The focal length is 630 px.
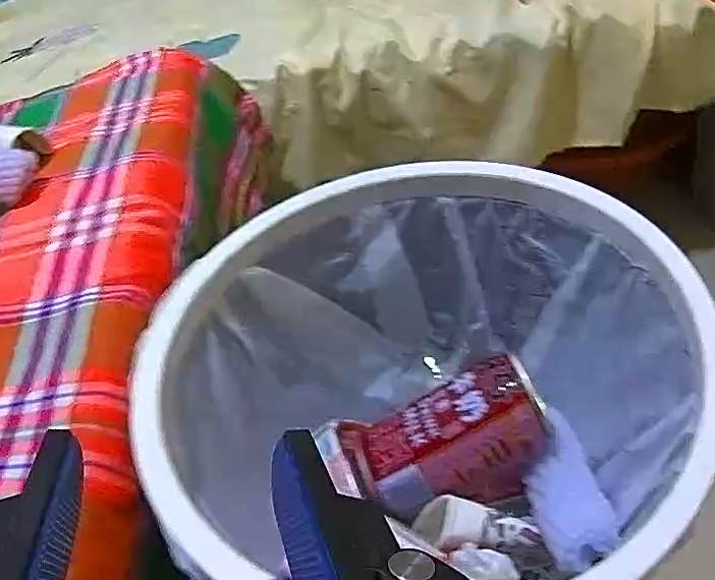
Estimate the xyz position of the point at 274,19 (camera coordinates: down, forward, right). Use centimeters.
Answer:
(-35.6, 77.3, -9.3)

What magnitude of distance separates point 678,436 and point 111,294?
0.260m

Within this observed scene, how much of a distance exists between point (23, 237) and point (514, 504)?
311mm

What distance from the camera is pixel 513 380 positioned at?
26.4 cm

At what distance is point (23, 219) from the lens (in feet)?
1.155

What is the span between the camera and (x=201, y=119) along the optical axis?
0.473 m

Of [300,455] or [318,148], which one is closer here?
[300,455]

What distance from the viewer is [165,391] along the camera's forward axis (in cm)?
23.7

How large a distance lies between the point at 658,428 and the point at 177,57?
49.6 centimetres

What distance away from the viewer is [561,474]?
0.265 m

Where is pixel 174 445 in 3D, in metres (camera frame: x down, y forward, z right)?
(0.058, 0.222, -0.066)

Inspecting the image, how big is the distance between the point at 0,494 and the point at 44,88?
0.741m

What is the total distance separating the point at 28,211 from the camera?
1.174ft

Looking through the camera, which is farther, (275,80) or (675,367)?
(275,80)

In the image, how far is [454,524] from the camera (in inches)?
10.02

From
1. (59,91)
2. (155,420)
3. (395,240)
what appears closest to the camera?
(155,420)

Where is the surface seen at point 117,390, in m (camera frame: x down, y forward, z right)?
(0.043, 0.246, -0.099)

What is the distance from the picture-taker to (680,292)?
235 mm

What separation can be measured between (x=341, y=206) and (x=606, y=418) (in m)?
0.171

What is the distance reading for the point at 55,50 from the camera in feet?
2.971

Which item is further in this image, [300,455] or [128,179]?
[128,179]

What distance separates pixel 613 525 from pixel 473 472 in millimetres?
69

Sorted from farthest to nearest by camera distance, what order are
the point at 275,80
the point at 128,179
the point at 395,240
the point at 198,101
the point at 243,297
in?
the point at 275,80 → the point at 198,101 → the point at 128,179 → the point at 395,240 → the point at 243,297
